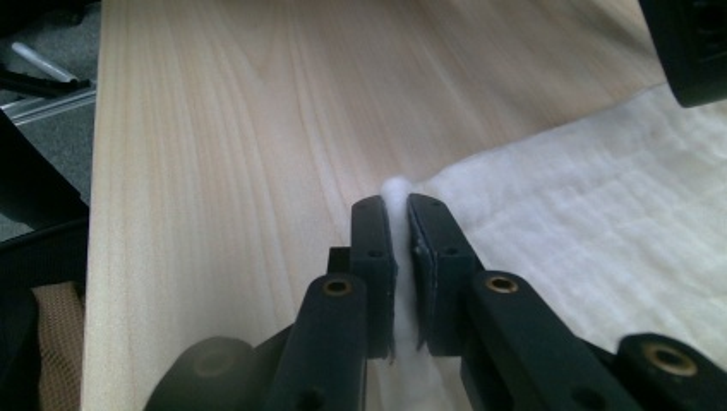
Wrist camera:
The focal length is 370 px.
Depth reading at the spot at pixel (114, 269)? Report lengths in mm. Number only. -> 117
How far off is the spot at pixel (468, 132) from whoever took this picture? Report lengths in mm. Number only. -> 132
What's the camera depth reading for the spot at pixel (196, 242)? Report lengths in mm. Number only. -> 120
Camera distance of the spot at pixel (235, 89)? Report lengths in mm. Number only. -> 151
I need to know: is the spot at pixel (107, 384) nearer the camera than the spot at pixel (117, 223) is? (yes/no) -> Yes.
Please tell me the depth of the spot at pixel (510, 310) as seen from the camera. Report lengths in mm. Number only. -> 62
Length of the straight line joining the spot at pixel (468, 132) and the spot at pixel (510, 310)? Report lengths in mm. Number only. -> 84
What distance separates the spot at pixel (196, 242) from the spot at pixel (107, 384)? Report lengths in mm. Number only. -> 45
